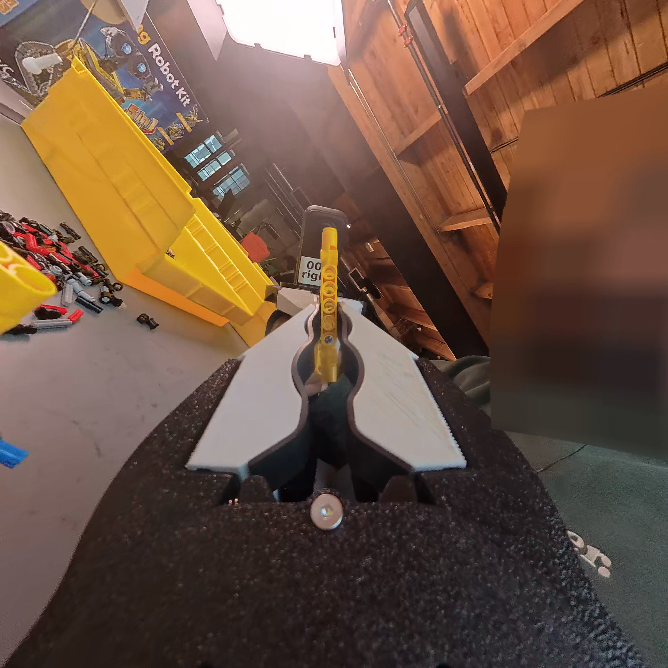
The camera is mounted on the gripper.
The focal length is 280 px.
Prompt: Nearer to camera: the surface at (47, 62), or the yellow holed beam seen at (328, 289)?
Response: The yellow holed beam seen at (328, 289).

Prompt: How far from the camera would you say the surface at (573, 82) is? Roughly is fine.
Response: 2081 millimeters.

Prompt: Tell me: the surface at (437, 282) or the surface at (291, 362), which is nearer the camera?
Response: The surface at (291, 362).

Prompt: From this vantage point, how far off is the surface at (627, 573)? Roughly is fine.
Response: 168 millimeters.

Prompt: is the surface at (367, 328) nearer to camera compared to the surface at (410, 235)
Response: Yes.

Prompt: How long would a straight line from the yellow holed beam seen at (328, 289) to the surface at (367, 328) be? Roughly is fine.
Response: 31 millimeters.

